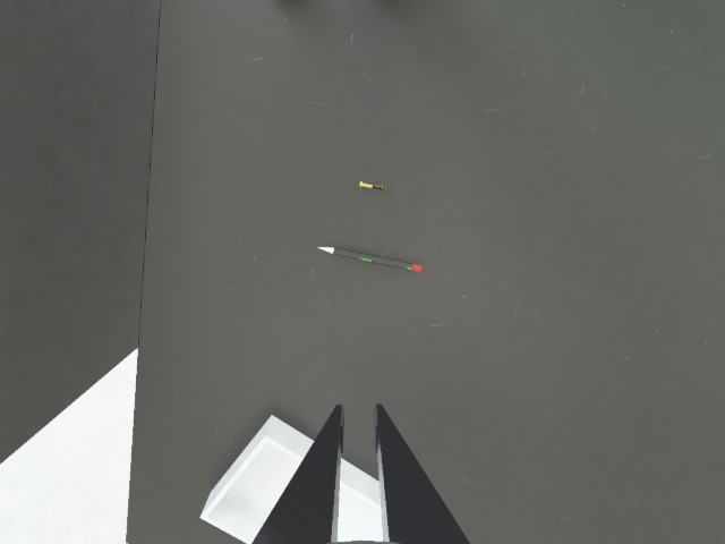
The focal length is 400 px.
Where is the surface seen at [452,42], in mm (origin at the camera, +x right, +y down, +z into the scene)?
(92, -235, 415)

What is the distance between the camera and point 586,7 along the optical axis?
0.411 metres

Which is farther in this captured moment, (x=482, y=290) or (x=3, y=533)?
(x=3, y=533)

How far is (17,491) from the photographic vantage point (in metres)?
1.419

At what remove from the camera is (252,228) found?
1.495 feet

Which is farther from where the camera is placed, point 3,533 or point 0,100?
point 3,533

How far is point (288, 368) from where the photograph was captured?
500 millimetres

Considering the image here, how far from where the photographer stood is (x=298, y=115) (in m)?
0.428

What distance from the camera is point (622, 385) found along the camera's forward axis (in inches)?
20.48

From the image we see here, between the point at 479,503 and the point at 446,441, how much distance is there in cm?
11.3

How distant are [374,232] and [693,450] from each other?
1.732 feet

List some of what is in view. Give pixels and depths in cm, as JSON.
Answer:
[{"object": "bolt", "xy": [370, 186], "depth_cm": 44.3}, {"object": "tray", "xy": [272, 479], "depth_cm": 53.6}, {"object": "pen", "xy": [373, 258], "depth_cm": 46.0}]

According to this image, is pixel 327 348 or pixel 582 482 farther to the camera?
pixel 582 482

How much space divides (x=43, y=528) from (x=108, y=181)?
1.435 metres

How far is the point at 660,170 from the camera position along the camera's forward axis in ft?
1.488

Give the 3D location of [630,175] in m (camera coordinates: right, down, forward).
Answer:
(0.300, -0.109, 0.454)

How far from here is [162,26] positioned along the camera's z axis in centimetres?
40.3

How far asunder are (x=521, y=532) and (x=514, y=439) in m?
0.154
